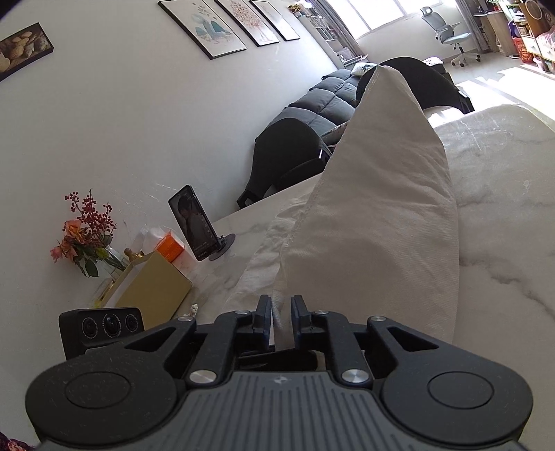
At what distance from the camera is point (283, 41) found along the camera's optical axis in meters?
2.263

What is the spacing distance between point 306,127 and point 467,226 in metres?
1.095

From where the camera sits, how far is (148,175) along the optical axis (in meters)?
1.018

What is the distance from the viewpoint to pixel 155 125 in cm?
106.9

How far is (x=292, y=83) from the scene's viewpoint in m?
2.152

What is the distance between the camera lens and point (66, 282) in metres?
0.688

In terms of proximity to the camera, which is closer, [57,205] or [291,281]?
[291,281]

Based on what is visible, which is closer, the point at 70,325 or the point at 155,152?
the point at 70,325

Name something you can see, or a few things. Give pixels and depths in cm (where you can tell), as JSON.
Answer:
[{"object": "flower vase", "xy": [87, 239], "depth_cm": 67.4}, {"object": "marble table", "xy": [503, 215]}, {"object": "stand", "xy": [226, 244], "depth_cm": 61.9}, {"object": "gold box", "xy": [153, 291], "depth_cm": 48.7}, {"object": "standing ridge", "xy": [382, 208]}]

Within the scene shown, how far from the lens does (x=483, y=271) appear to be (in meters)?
0.170

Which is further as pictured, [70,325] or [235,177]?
[235,177]

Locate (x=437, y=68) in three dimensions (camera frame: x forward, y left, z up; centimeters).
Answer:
(207.6, -180.0, 196.5)

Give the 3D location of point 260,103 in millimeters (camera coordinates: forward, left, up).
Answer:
(1709, 143, 996)

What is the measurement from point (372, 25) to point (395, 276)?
17.062 ft

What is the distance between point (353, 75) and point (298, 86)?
3.631 feet

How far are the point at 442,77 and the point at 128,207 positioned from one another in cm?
136.5

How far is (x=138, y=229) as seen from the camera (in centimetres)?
94.8

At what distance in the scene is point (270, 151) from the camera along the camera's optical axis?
133.0cm
